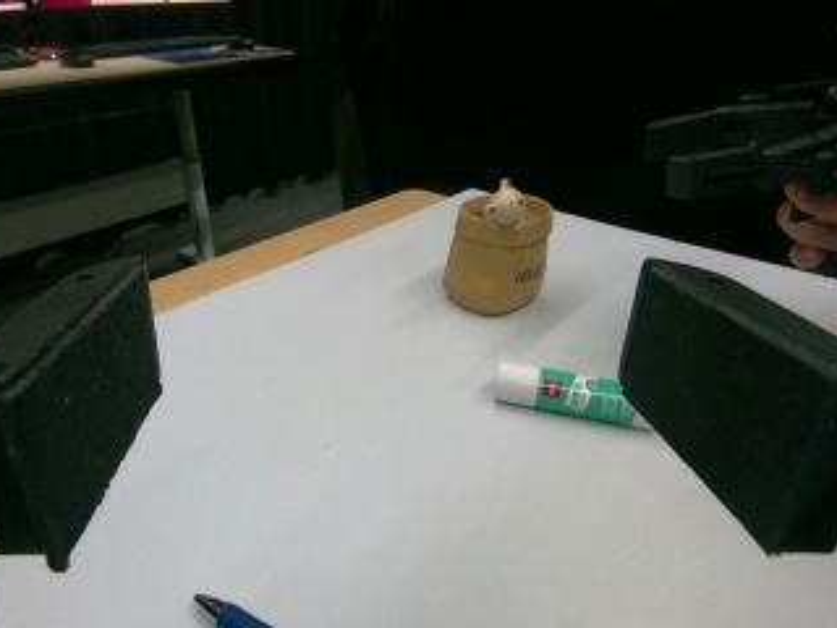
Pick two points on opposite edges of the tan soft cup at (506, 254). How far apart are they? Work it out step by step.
Real size ~ 7.6 cm
Edge pixels: (450, 247), (546, 260)
Size in pixels = sqrt((546 - 450)**2 + (260 - 247)**2) = 97 px
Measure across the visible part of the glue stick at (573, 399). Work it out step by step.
Real size ~ 2.6 cm
Edge pixels: (570, 415), (578, 374)
Size in pixels = sqrt((578 - 570)**2 + (415 - 374)**2) = 42 px
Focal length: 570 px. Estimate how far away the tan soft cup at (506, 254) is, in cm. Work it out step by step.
Distance from the camera = focal length * real size / size in pixels = 570 * 7.6 / 97 = 44.7 cm
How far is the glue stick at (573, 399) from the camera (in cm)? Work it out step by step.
Distance from the camera = focal length * real size / size in pixels = 570 * 2.6 / 42 = 35.3 cm
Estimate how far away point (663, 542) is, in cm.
27.4
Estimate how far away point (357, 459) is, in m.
0.326
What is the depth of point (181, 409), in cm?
36.7
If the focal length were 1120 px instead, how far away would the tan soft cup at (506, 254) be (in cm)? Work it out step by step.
Distance from the camera = focal length * real size / size in pixels = 1120 * 7.6 / 97 = 87.8 cm
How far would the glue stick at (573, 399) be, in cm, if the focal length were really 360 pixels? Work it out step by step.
Distance from the camera = focal length * real size / size in pixels = 360 * 2.6 / 42 = 22.3 cm
